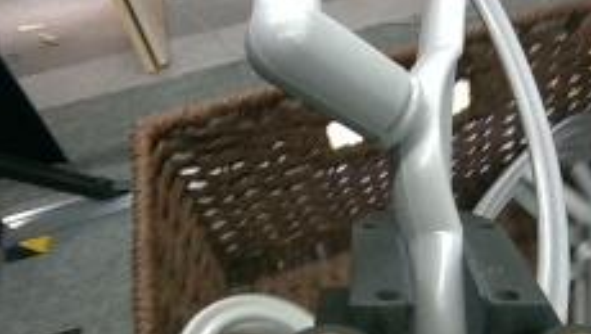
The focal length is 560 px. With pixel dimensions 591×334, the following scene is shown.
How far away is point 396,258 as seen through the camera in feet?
0.295

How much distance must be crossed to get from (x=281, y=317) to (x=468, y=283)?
14.2cm

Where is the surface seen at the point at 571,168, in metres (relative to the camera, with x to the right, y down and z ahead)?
(0.166, 0.000, 0.317)

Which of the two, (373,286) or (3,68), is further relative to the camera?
(3,68)

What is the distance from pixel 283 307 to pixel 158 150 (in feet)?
0.337

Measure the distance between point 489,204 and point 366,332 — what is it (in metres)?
0.235

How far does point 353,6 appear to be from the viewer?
178.9cm

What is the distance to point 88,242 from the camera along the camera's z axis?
1.253 meters

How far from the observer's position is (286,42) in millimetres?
81

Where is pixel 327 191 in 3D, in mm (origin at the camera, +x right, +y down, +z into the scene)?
(19, 14, 322)

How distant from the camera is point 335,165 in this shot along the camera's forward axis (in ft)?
1.023

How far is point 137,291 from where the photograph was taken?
211 mm

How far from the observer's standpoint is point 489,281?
0.258ft

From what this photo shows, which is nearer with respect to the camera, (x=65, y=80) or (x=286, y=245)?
(x=286, y=245)

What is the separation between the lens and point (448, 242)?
0.294ft

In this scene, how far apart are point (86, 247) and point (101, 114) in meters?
0.485

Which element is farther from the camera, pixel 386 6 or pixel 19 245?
pixel 386 6
